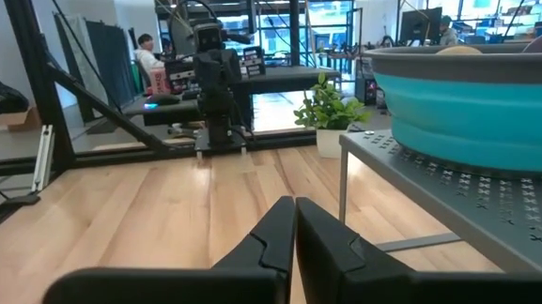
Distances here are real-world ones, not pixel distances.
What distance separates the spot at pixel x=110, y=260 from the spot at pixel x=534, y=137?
approx. 44.1 cm
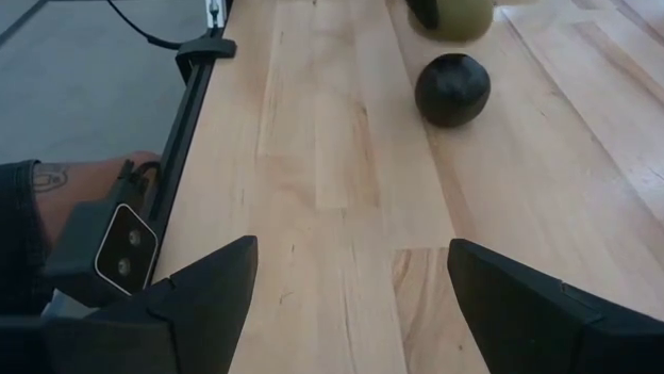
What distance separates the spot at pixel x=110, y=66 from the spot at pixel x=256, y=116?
approx. 194.1 cm
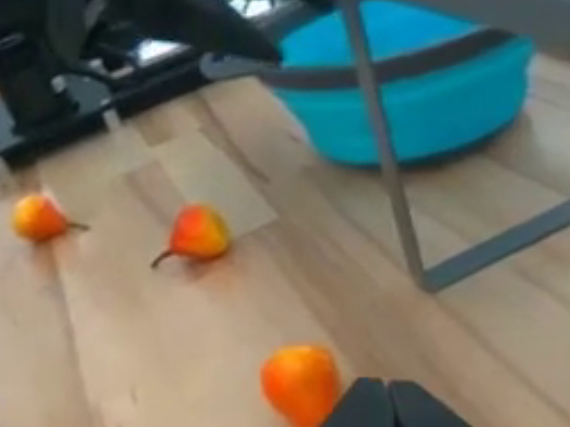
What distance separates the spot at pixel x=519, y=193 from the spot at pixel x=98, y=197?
approx. 31.2 cm
